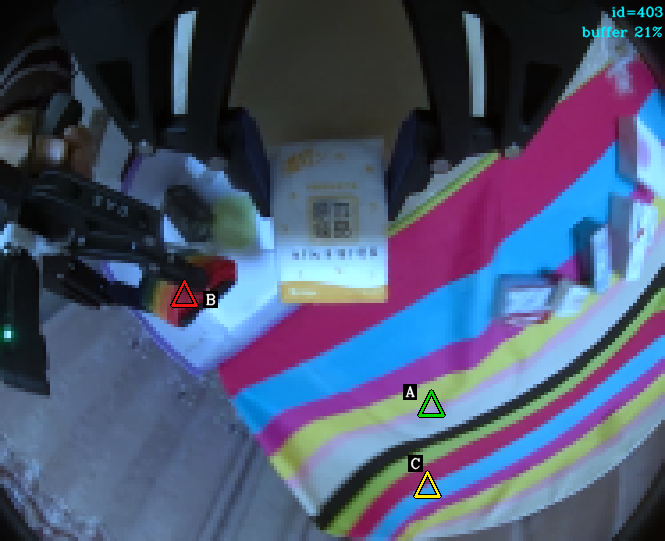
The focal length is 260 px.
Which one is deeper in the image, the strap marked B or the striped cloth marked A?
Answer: The striped cloth.
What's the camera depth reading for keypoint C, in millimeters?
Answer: ~350 millimetres.
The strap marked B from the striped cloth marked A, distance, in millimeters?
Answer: ~300 millimetres.
